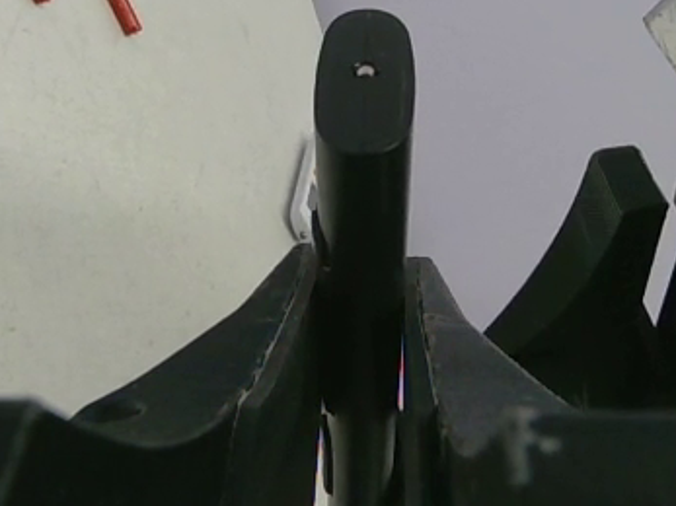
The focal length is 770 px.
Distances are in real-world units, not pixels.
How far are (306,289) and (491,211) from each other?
0.76 meters

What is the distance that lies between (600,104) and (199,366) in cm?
80.1

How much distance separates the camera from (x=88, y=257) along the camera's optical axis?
1.237 feet

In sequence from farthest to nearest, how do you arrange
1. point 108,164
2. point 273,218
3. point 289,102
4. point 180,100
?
point 289,102 > point 273,218 > point 180,100 > point 108,164

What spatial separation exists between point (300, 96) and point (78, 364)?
45.8 centimetres

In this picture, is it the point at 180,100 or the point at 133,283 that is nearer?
the point at 133,283

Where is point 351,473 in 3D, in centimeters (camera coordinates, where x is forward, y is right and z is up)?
(15.0, 0.3, -4.2)

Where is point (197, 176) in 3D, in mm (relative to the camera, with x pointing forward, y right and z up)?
(504, -91, 51)

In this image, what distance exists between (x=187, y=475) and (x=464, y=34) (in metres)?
0.88

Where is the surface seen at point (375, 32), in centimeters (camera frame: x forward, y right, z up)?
(10.6, 0.5, 3.1)

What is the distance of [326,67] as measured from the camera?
0.337 feet

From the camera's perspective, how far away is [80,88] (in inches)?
16.26

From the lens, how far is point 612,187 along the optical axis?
0.529 ft

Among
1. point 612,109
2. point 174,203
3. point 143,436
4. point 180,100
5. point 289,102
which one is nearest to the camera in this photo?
point 143,436

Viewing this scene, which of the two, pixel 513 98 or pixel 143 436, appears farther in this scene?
pixel 513 98

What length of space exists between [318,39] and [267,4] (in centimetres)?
13.4

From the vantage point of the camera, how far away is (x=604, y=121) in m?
0.81

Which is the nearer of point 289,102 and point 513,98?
point 289,102

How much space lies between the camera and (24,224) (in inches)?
13.51

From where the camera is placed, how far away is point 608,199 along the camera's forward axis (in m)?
0.16

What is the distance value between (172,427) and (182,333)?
0.37 m

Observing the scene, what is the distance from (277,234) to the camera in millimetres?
593

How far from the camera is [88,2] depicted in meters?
0.44
